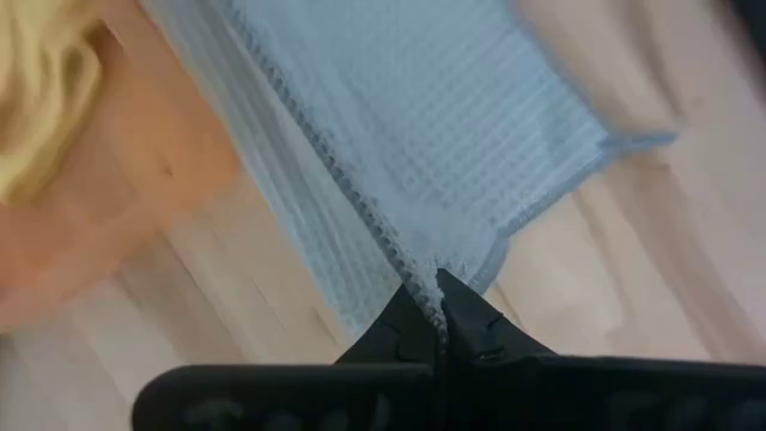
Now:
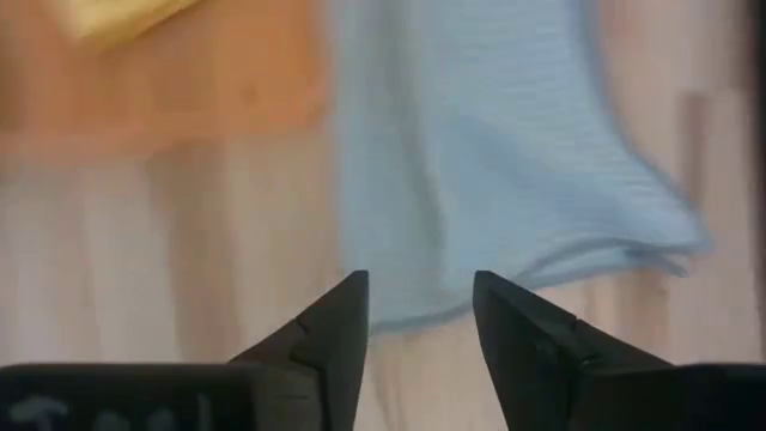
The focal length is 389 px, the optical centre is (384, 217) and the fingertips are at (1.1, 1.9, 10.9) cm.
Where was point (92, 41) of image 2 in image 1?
[16, 195]
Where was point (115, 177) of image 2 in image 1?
[98, 299]
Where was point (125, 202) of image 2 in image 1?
[117, 317]
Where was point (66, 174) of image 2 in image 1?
[58, 316]
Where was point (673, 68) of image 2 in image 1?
out of view
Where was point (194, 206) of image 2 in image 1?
[175, 293]
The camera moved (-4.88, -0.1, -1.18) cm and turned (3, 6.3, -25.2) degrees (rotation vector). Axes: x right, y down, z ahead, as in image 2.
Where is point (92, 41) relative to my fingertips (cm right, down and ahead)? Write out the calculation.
Same point in image 1: (16, 195)
Lens distortion: small
Without the rotation = (16, 195) rotated by (-3, -6.3, 25.2) degrees = (-21, 33)
Parallax in x = -21 - 92 = -113 px
Pixels from centre = -21 - 384 = -405 px
Depth = (focal length · move right - pixels from centre · move ahead) / parallax = (389 · (-4.88) - (-405) · (-1.18)) / (-113) = (-1898.32 - 477.9) / (-113) = -2376.22 / (-113) = 21.0 cm
Right of the camera ≈ -16.0 cm
Down from the camera ≈ -9.7 cm
From the fingertips = (right, down, depth) - fingertips = (-16.0, -9.7, 21.0) - (1.1, 1.9, 10.9) = (-17.1, -11.6, 10.1) cm
Between the fingers? no
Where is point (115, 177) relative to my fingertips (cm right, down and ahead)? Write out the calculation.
Same point in image 1: (98, 299)
Lens distortion: small
Without the rotation = (98, 299) rotated by (-3, -6.3, 25.2) degrees = (12, 175)
Parallax in x = 12 - 115 = -103 px
Pixels from centre = 12 - 384 = -372 px
Depth = (focal length · move right - pixels from centre · move ahead) / parallax = (389 · (-4.88) - (-372) · (-1.18)) / (-103) = (-1898.32 - 438.96) / (-103) = -2337.28 / (-103) = 22.7 cm
Right of the camera ≈ -15.9 cm
Down from the camera ≈ -2.3 cm
From the fingertips = (right, down, depth) - fingertips = (-15.9, -2.3, 22.7) - (1.1, 1.9, 10.9) = (-17.0, -4.2, 11.8) cm
Between the fingers? no
